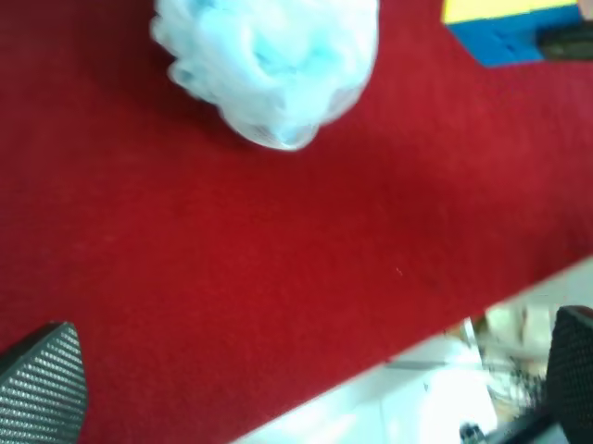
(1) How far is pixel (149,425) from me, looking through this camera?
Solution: 14.0 inches
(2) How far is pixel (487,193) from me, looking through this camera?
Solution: 20.2 inches
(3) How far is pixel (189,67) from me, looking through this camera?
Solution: 13.9 inches
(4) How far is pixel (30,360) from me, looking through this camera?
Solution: 3.9 inches
